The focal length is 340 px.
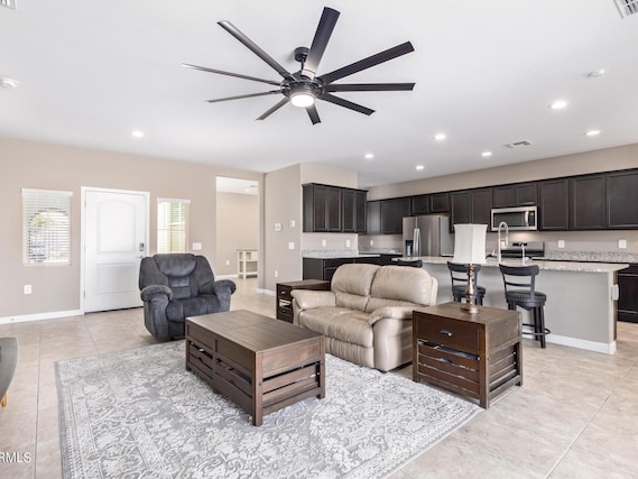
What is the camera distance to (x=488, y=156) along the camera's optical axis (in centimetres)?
600

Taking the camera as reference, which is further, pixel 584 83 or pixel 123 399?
pixel 584 83

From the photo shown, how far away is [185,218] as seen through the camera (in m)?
6.31

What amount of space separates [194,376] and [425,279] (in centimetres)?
227

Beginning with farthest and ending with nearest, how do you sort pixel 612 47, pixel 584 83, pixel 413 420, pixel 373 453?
pixel 584 83 → pixel 612 47 → pixel 413 420 → pixel 373 453

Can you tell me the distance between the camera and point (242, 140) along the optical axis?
496cm

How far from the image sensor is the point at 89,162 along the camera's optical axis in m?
5.36

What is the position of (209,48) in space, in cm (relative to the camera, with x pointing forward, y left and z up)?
(257, 84, 145)

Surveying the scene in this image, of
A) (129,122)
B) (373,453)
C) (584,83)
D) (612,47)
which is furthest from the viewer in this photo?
(129,122)

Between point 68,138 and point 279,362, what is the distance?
474 centimetres

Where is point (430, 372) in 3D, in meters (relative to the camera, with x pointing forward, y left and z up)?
(2.71, -0.88, -1.06)

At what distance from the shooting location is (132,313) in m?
5.38

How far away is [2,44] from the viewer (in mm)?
2481

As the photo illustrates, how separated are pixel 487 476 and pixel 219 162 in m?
5.94

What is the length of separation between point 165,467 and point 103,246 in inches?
187

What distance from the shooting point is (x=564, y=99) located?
3577 millimetres

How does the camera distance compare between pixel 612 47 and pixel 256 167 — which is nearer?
pixel 612 47

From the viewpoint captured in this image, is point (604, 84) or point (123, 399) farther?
point (604, 84)

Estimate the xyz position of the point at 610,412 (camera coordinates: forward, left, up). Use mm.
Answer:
(2371, -1989, -1180)

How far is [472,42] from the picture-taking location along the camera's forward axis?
2.53 metres

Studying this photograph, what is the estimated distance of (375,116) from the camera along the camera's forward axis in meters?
4.05

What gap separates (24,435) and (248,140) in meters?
4.01

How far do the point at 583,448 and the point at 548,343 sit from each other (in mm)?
2223
